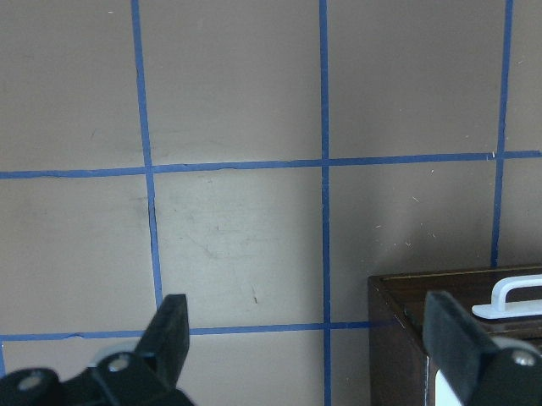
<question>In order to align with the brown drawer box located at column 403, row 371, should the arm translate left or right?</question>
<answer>right</answer>
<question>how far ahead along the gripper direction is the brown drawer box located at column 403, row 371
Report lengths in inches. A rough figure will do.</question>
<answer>9</answer>
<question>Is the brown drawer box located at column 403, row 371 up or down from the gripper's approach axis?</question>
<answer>down</answer>
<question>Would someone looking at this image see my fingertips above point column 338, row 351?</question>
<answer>yes</answer>
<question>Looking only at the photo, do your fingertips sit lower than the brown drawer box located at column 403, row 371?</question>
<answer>no</answer>
